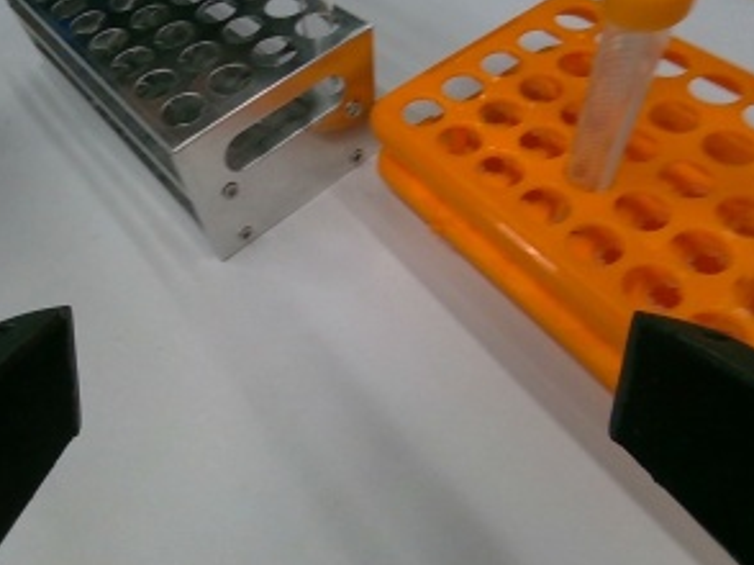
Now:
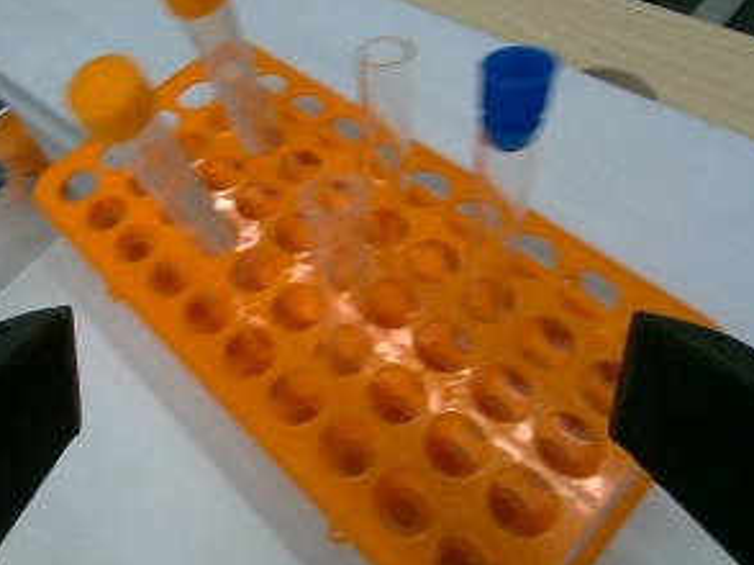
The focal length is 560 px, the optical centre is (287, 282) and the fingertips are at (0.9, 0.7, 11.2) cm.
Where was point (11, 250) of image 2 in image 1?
[313, 174]
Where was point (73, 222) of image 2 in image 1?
[420, 144]
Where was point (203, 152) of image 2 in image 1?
[559, 95]
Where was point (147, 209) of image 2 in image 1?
[504, 141]
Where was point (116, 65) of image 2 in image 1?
out of view
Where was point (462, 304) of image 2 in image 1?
out of view
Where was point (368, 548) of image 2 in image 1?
out of view
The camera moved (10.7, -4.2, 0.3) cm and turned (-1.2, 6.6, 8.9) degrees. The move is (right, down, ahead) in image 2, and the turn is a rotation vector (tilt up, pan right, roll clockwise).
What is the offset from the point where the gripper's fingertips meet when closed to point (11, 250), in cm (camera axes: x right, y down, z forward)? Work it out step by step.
Same point in image 1: (313, 174)
Lens distortion: small
Corrected for the turn = (313, 174) rotated by (1.2, -6.6, -8.9) degrees = (231, 164)
Parallax in x = 231 - 11 = 220 px
Pixels from centre = 231 - 287 = -56 px
Depth = (focal length * move right - pixels from centre * move ahead) / parallax = (560 * 10.7 - (-56) * 0.3) / 220 = (5992 - (-16.8)) / 220 = 6008.8 / 220 = 27.3 cm
Right of the camera = (x - centre x) * depth / focal length = (11 - 287) * 27.3 / 560 = -13.5 cm
Down from the camera = (y - centre y) * depth / focal length = (250 - 282) * 27.3 / 560 = -1.6 cm
From the fingertips = (right, down, depth) - fingertips = (-13.5, -1.6, 27.3) - (0.9, 0.7, 11.2) = (-14.4, -2.3, 16.1) cm
Is that point where the fingertips would close? no
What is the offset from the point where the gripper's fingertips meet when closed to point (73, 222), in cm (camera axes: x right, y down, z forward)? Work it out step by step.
Same point in image 1: (420, 144)
Lens distortion: small
Corrected for the turn = (420, 144) rotated by (1.2, -6.6, -8.9) degrees = (331, 120)
Parallax in x = 331 - 73 = 258 px
Pixels from centre = 331 - 287 = 44 px
Depth = (focal length * move right - pixels from centre * move ahead) / parallax = (560 * 10.7 - 44 * 0.3) / 258 = (5992 - 13.2) / 258 = 5978.8 / 258 = 23.2 cm
Right of the camera = (x - centre x) * depth / focal length = (73 - 287) * 23.2 / 560 = -8.9 cm
Down from the camera = (y - centre y) * depth / focal length = (222 - 282) * 23.2 / 560 = -2.5 cm
From the fingertips = (right, down, depth) - fingertips = (-8.9, -2.5, 23.2) - (0.9, 0.7, 11.2) = (-9.8, -3.2, 12.0) cm
Is that point where the fingertips would close? no
